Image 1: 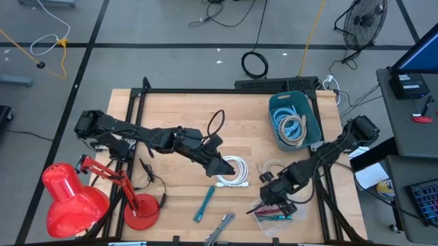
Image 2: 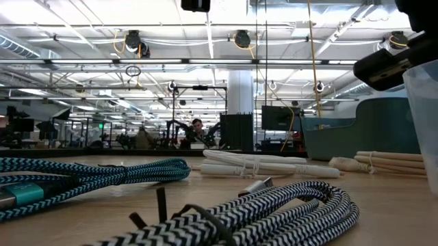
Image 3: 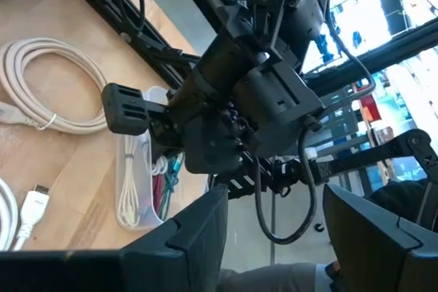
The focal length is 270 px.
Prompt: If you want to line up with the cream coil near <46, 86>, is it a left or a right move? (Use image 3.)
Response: left

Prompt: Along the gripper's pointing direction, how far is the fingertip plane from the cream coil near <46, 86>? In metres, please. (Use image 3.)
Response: 0.230

